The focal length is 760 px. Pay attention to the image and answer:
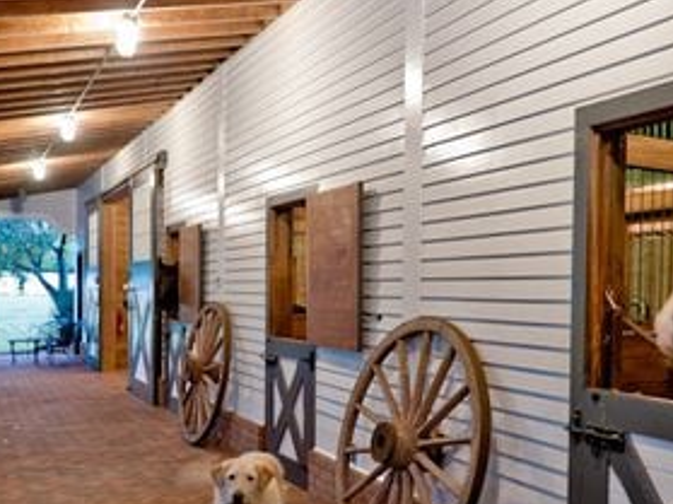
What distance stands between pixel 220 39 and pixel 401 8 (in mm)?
3558

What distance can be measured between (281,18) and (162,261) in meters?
4.75

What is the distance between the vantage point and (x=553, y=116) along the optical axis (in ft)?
12.8

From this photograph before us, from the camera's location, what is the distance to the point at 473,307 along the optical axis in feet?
14.7

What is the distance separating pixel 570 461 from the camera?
3613 millimetres

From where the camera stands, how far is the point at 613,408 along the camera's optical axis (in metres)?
3.35

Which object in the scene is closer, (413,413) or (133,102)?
(413,413)

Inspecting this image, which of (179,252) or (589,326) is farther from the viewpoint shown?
(179,252)

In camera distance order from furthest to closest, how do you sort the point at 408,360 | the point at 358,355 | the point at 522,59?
the point at 358,355
the point at 408,360
the point at 522,59

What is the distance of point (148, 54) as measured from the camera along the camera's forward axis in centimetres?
898

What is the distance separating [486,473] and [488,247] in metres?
1.31

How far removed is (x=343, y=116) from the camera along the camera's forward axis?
6.29m

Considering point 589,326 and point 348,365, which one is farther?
point 348,365

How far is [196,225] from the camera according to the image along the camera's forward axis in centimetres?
998

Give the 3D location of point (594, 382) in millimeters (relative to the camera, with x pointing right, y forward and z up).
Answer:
(1244, 3487, -626)

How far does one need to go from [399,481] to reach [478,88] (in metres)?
2.43

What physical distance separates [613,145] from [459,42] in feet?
4.90

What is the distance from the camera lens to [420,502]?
4.41 m

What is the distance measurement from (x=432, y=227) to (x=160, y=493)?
11.5 ft

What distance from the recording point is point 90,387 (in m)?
14.2

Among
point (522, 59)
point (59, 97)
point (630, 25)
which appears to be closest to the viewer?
point (630, 25)

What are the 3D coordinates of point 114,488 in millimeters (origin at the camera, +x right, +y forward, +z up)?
(-1892, 6814, -2088)

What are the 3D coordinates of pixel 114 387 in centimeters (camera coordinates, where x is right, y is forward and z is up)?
(-388, 1418, -248)
